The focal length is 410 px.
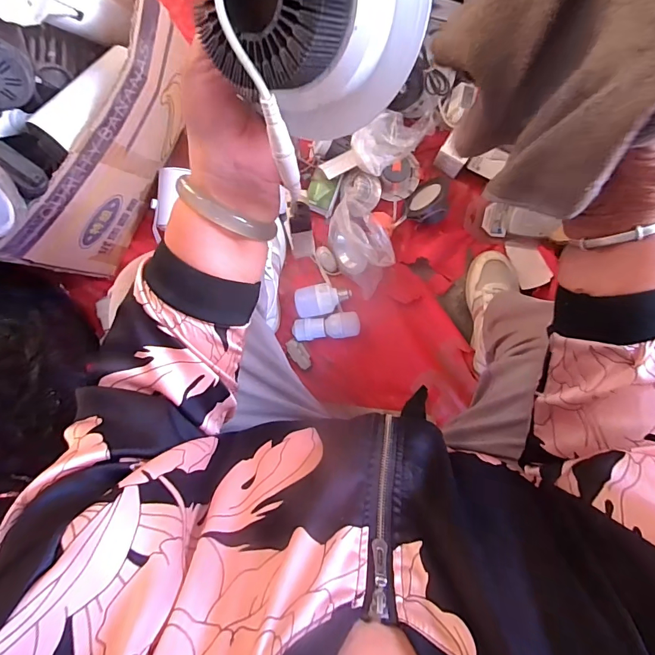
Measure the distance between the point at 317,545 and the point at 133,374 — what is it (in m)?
0.179

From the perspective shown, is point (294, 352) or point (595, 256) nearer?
point (595, 256)

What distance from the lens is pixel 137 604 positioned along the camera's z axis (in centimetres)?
18.3

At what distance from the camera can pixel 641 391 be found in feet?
0.898

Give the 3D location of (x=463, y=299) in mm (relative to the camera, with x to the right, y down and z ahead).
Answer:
(270, -56, 822)

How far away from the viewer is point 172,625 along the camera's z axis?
0.182 meters

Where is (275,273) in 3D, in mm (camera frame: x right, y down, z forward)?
(-98, -102, 778)

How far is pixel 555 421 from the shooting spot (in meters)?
0.319

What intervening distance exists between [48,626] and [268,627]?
0.297 ft

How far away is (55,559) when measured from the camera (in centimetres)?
18.5

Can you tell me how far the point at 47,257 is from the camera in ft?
2.161

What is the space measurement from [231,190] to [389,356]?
61.1 cm

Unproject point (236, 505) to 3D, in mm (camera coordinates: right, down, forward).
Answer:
(-57, 111, 258)

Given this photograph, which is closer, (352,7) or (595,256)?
(352,7)

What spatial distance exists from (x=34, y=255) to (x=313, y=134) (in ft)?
1.927

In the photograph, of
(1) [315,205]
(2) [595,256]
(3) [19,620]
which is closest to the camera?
(3) [19,620]

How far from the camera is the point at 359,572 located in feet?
0.709

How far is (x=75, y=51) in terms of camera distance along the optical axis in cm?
61.9

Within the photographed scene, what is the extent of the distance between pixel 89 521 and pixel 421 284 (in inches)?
27.45

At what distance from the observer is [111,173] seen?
64.2cm

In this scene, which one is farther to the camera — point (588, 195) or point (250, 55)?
point (588, 195)

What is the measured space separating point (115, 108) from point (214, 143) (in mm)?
421

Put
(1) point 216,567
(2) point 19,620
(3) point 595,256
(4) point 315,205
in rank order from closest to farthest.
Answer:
(2) point 19,620 < (1) point 216,567 < (3) point 595,256 < (4) point 315,205
